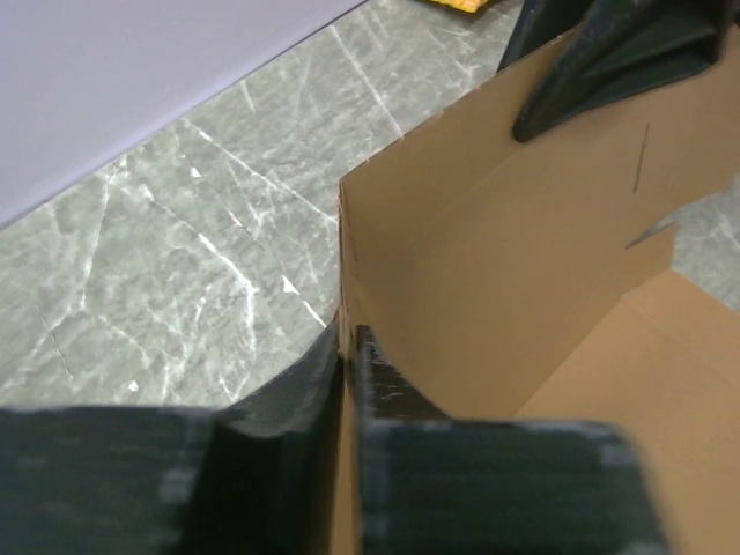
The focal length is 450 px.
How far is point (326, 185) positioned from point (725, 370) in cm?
41.7

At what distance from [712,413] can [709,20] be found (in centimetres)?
32.1

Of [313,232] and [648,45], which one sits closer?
[648,45]

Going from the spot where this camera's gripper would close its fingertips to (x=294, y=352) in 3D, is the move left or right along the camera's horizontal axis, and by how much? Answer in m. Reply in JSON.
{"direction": "left", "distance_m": 0.066}

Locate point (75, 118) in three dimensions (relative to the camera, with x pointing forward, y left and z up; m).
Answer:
(0.510, 0.333, 0.184)

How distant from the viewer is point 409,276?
0.194 meters

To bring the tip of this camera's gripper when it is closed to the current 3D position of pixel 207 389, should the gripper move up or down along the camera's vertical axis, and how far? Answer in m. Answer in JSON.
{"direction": "down", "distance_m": 0.085}

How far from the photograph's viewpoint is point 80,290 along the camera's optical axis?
484mm

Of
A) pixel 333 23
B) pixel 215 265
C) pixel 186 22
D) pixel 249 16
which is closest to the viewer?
pixel 215 265

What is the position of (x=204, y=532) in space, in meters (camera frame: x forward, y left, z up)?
(0.032, 0.012, -0.018)

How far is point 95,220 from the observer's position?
521 millimetres

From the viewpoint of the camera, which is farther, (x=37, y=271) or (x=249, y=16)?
(x=249, y=16)

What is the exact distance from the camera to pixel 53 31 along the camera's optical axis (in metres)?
0.439

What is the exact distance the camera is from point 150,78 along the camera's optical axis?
534mm

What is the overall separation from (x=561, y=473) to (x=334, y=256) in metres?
0.449

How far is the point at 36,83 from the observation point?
0.460 m

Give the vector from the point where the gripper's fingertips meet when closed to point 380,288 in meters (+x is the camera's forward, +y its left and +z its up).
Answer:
(0.038, -0.011, 0.014)

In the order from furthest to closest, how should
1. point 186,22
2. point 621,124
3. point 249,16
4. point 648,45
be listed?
point 249,16 > point 186,22 > point 621,124 > point 648,45

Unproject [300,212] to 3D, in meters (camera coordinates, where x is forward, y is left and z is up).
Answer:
(0.502, 0.076, 0.076)

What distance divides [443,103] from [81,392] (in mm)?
507

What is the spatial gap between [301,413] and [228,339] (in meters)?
0.394

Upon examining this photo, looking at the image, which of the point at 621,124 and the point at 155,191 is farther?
the point at 155,191

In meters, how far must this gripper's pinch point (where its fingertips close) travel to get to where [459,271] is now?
0.081

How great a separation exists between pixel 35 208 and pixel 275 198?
0.295m

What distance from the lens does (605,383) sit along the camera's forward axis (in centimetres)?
37.4

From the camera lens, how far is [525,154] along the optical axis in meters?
0.206

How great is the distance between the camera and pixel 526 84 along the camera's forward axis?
186 mm
